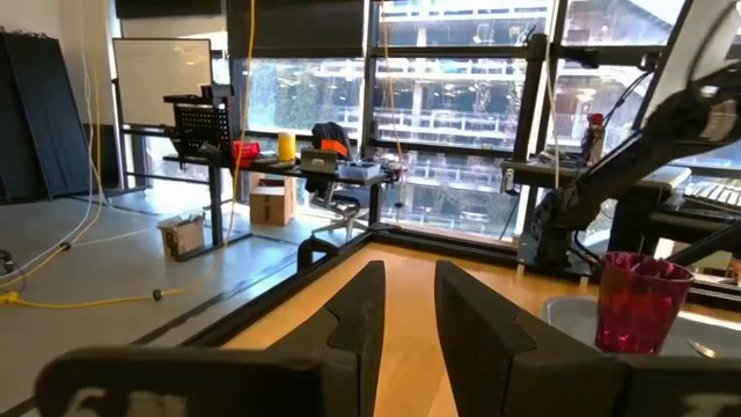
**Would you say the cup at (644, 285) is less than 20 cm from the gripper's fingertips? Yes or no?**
no

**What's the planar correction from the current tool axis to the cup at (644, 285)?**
right: 28.8 cm; down: 16.1 cm

